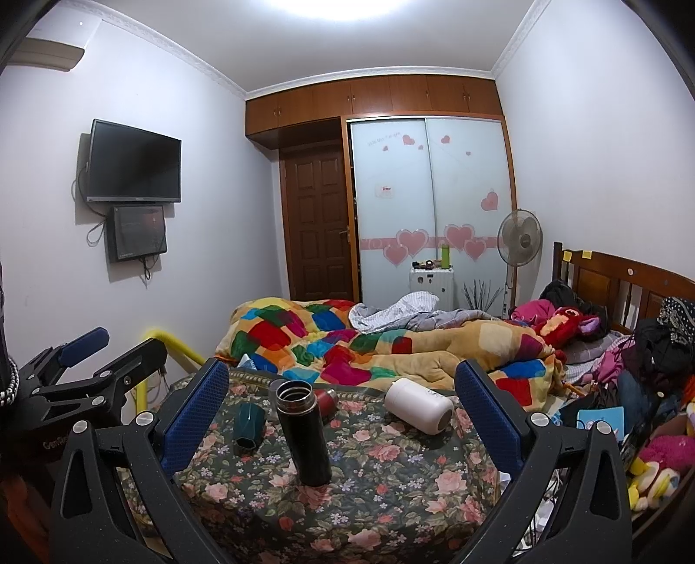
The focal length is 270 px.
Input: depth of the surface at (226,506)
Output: 0.32 m.
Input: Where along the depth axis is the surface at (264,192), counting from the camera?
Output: 2.89 m.
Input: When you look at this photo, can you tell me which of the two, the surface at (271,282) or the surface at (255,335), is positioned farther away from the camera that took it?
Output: The surface at (271,282).
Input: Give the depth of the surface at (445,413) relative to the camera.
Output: 0.44 m.
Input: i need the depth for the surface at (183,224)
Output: 1.63 m.
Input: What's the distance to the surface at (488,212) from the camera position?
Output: 2.10 m.
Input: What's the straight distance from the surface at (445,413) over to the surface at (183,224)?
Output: 1.88 m.
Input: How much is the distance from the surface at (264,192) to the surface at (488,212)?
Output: 2.38 m.
